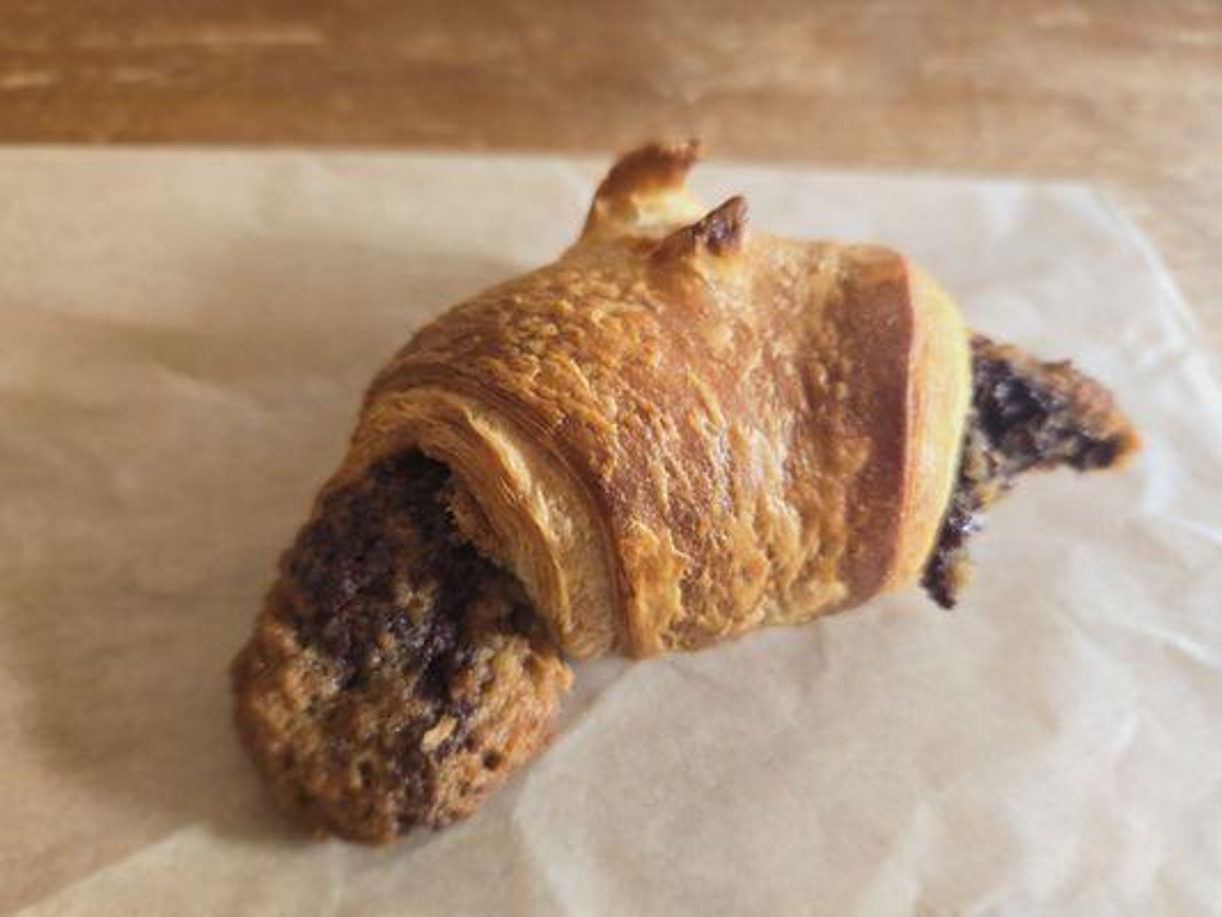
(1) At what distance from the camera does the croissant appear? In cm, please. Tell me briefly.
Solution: Roughly 26.8 cm from the viewpoint.
